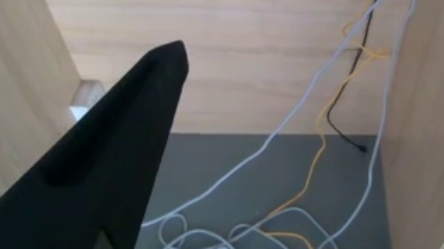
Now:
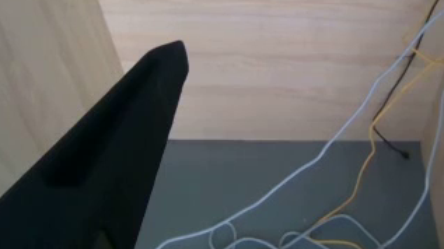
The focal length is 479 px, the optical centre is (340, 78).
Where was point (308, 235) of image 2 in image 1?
[259, 227]
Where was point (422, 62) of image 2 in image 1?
[365, 54]
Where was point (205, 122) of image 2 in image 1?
hidden
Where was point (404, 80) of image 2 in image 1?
[355, 73]
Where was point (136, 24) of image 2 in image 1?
[81, 15]
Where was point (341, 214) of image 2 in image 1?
[293, 207]
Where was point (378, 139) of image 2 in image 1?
[333, 132]
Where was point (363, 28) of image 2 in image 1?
[308, 20]
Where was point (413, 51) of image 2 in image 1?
[360, 43]
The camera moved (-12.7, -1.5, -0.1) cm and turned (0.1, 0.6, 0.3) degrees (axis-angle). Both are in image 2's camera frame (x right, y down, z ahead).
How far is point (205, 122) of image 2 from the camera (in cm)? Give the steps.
In image 1: hidden, so can't triangulate
Depth ≈ 121.4 cm
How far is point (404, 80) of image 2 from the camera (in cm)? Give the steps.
In image 1: (355, 73)
Lens distortion: small
With the camera's turn undone = (355, 73) rotated by (-0.1, -0.6, -0.3) degrees = (350, 74)
Parallax in x = 350 - 404 = -54 px
Pixels from centre = 350 - 340 = 10 px
Depth = (focal length · move right - pixels from centre · move ahead) / parallax = (479 · (-12.7) - 10 · (-0.1)) / (-54) = (-6083.3 - (-1)) / (-54) = -6082.3 / (-54) = 112.6 cm
